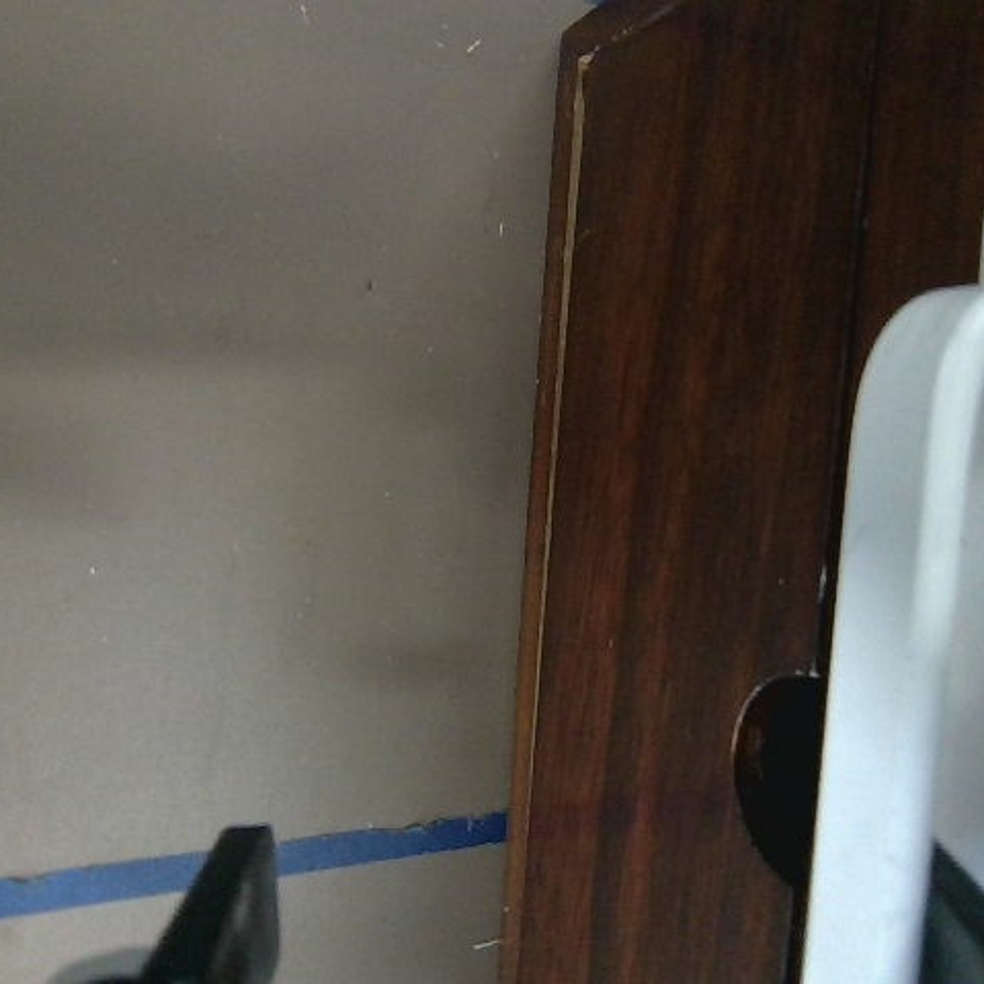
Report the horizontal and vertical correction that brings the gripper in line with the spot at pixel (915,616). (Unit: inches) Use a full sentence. For a straight-on approach to the spot at pixel (915,616), shift the end effector 1.6 inches right and 1.9 inches up.
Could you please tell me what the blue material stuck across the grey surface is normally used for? Tape like this is normally used for marking off areas or sticking things down.
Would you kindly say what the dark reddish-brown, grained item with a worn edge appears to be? A wooden panel or board
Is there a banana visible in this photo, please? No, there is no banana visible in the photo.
